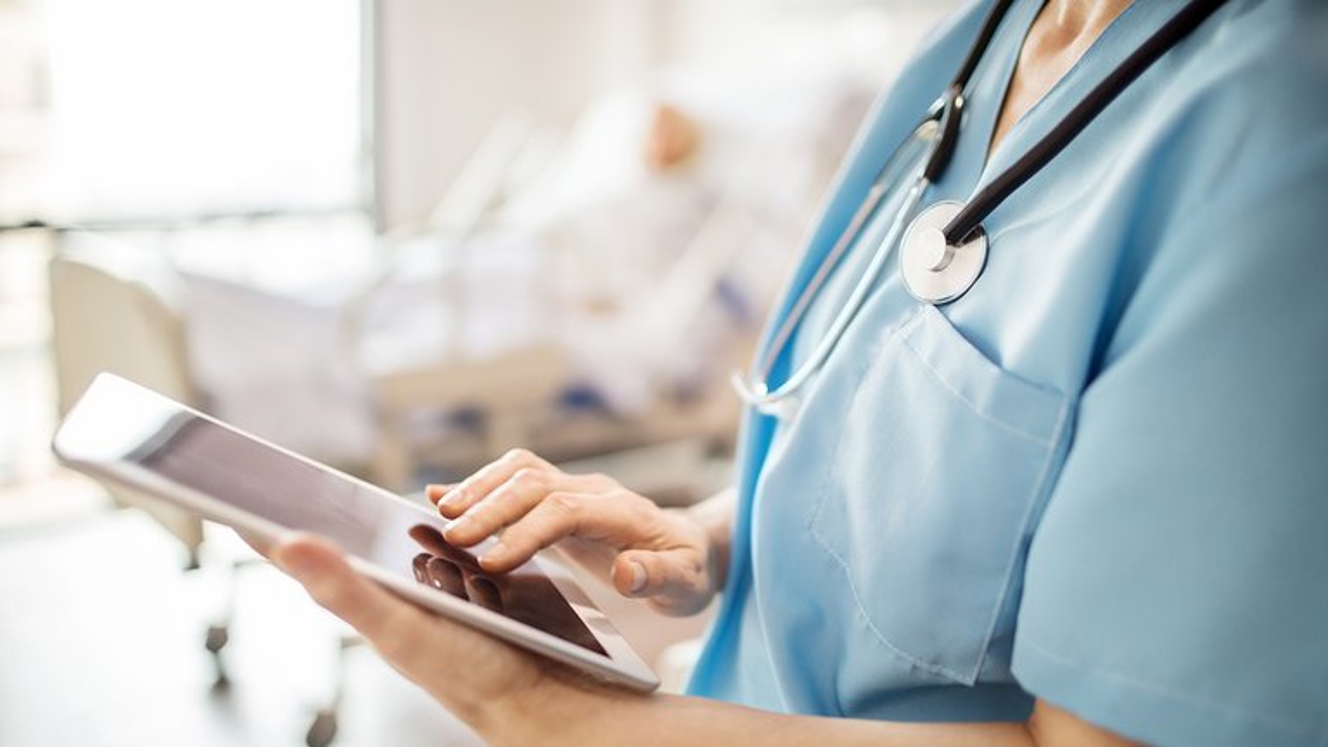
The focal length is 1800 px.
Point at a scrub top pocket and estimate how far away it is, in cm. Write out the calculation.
Pixel: (938, 493)
Opposite edges: (924, 670), (948, 320)
Apparent size = sqrt((948 - 924)^2 + (670 - 320)^2) = 351 px
Actual size ≈ 13.6 cm
Depth = focal length * actual size / apparent size = 1800 * 13.6 / 351 = 69.7 cm
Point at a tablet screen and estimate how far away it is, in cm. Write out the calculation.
Pixel: (344, 517)
Opposite edges: (130, 431), (604, 652)
Apparent size = sqrt((604 - 130)^2 + (652 - 431)^2) = 523 px
Actual size ≈ 19.7 cm
Depth = focal length * actual size / apparent size = 1800 * 19.7 / 523 = 67.8 cm
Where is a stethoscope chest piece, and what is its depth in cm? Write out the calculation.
Pixel: (939, 256)
Opposite edges: (938, 305), (941, 203)
Apparent size = sqrt((941 - 938)^2 + (305 - 203)^2) = 102 px
Actual size ≈ 4.1 cm
Depth = focal length * actual size / apparent size = 1800 * 4.1 / 102 = 72.4 cm
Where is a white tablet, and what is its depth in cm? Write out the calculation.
Pixel: (338, 514)
Opposite edges: (73, 410), (654, 675)
Apparent size = sqrt((654 - 73)^2 + (675 - 410)^2) = 639 px
Actual size ≈ 23.6 cm
Depth = focal length * actual size / apparent size = 1800 * 23.6 / 639 = 66.5 cm
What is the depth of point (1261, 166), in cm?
61.9
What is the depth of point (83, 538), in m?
1.088
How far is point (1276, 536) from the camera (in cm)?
60.4
